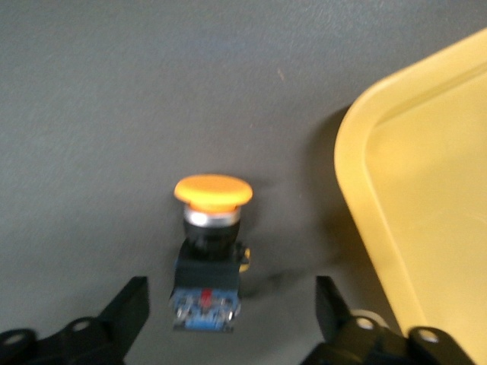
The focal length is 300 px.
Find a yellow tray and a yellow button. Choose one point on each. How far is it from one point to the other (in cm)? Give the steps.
Yellow tray: at (412, 146), depth ≈ 17.1 cm
Yellow button: at (208, 193), depth ≈ 14.4 cm
Offset in the image plane ≈ 11.8 cm
Depth offset = 17.1 - 14.4 = 2.7 cm
Distance = sqrt(offset in the image plane^2 + depth offset^2) = sqrt(11.8^2 + 2.7^2) = 12.1 cm
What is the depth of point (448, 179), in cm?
17.6
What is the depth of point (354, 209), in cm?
14.7
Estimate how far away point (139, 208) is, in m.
0.17
